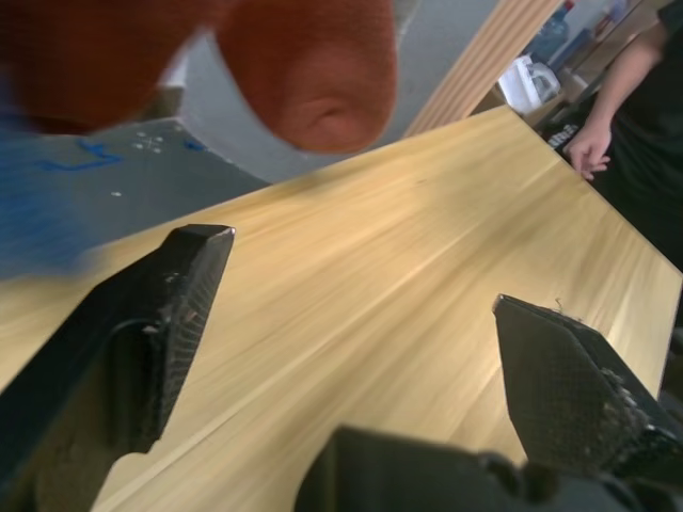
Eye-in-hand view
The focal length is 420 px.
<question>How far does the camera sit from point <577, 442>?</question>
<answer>7 cm.</answer>
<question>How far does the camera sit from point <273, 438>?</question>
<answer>19 cm.</answer>
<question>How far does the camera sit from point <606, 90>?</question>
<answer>93 cm.</answer>
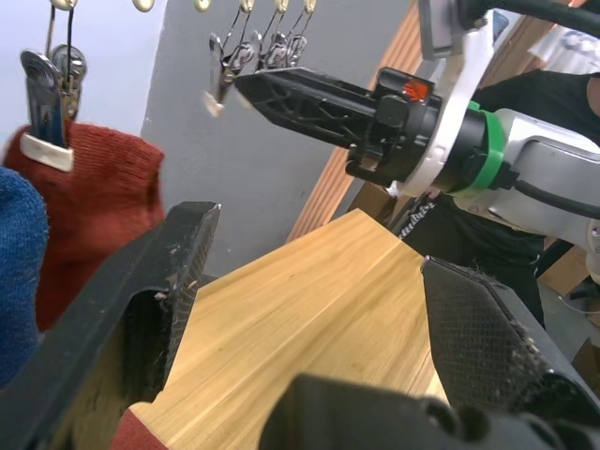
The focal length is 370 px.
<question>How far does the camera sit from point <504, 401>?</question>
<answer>7 cm.</answer>
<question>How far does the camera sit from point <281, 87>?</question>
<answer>17 cm.</answer>
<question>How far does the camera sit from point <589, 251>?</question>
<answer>20 cm.</answer>
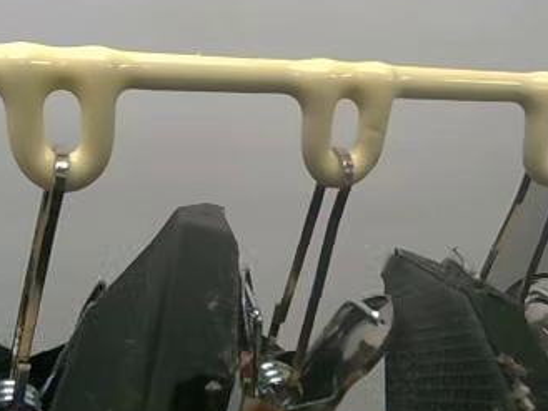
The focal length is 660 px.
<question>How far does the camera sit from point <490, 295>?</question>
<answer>8 cm.</answer>
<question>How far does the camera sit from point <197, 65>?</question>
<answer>13 cm.</answer>
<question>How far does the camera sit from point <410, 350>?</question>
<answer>9 cm.</answer>
